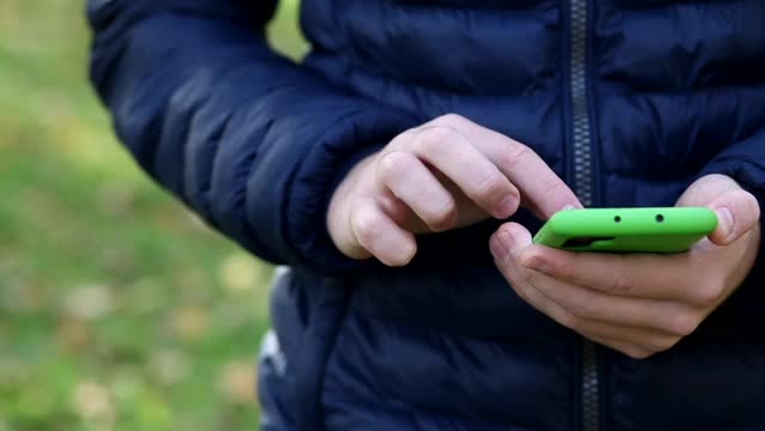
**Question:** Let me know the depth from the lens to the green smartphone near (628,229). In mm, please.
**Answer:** 925 mm

